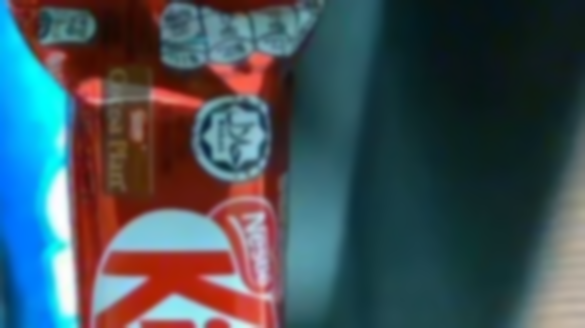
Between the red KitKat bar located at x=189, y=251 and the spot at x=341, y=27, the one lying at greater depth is the spot at x=341, y=27.
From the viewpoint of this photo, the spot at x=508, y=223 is 7.3 inches away.
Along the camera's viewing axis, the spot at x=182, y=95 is 2.8 inches out.
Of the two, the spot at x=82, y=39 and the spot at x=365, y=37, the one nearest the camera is the spot at x=82, y=39.
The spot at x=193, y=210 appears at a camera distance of 2.9 inches.
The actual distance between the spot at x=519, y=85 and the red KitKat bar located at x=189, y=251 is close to 4.5 inches.
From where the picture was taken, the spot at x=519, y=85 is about 6.5 inches away.
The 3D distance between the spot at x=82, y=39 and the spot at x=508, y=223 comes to 5.5 inches.
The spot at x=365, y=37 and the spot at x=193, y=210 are 3.5 inches apart.
